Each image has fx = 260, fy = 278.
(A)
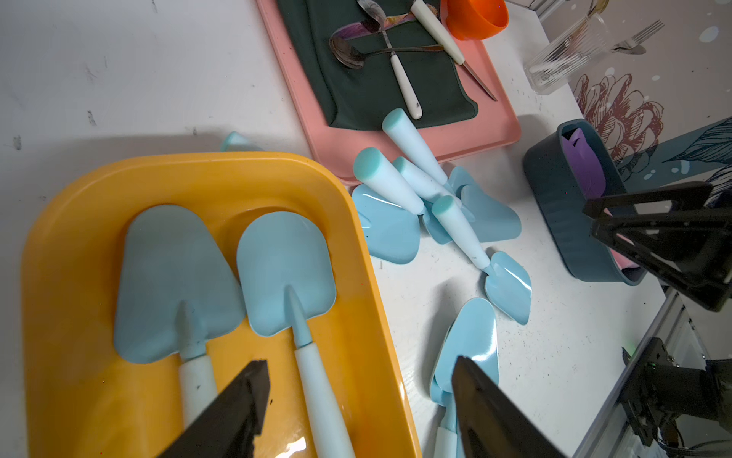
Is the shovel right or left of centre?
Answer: left
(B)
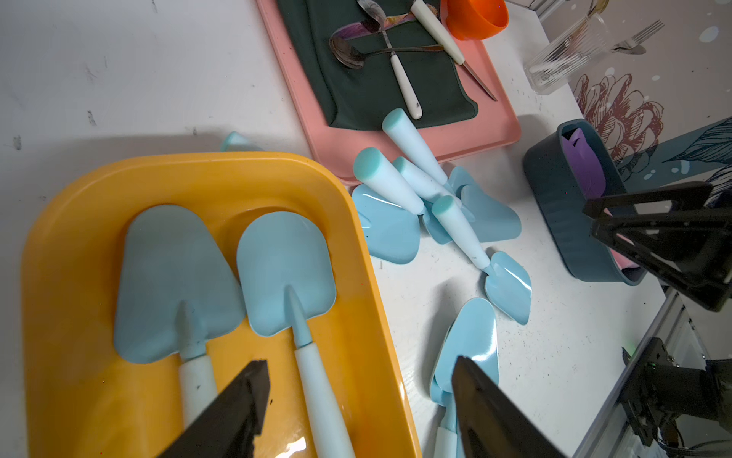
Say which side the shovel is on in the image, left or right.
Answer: left
